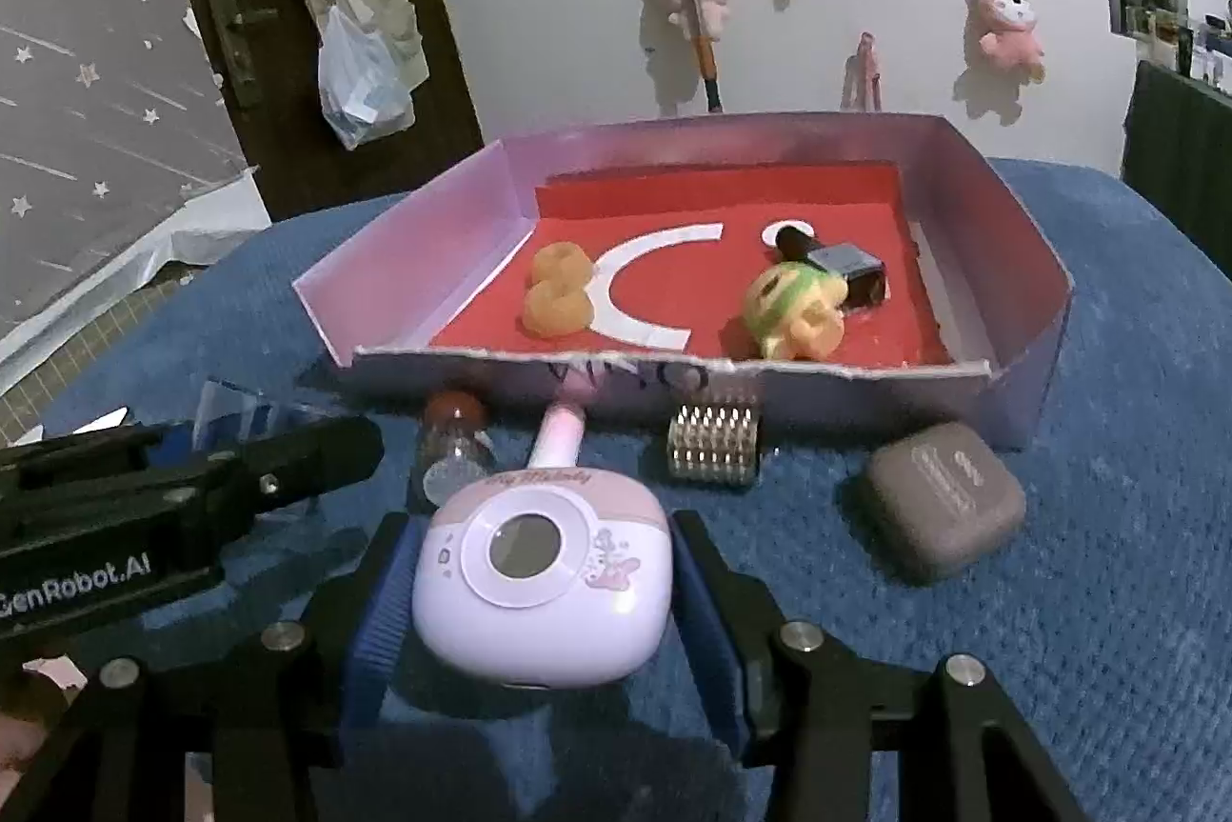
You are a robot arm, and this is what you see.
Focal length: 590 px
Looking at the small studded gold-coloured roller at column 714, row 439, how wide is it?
Roughly 0.030 meters.
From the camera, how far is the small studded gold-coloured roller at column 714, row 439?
0.183 meters, roughly.
